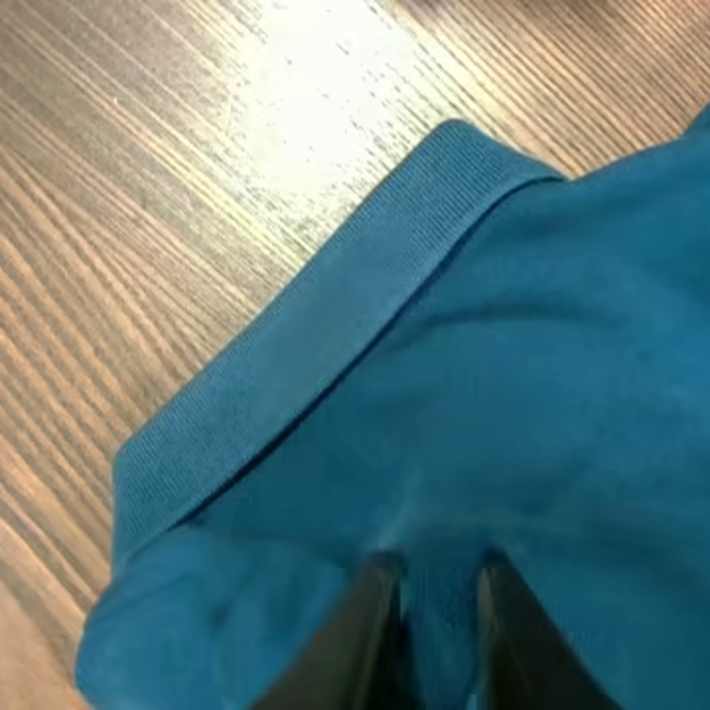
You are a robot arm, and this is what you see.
### How much left-right adjustment before the fingers are lined up with the blue fabric @ (681, 373)?
Taken left-right from the claw, the blue fabric @ (681, 373) is located 7.4 centimeters right.

